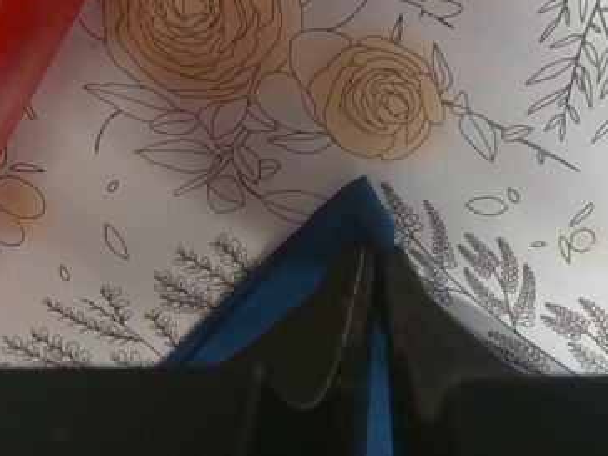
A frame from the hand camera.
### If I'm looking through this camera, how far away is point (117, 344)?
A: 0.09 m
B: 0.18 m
B: 0.18 m

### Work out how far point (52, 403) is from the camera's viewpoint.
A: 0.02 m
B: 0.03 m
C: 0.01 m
B: 0.03 m

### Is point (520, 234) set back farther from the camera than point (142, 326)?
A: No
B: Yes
A: No

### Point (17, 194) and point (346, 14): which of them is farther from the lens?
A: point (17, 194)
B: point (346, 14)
A: point (17, 194)

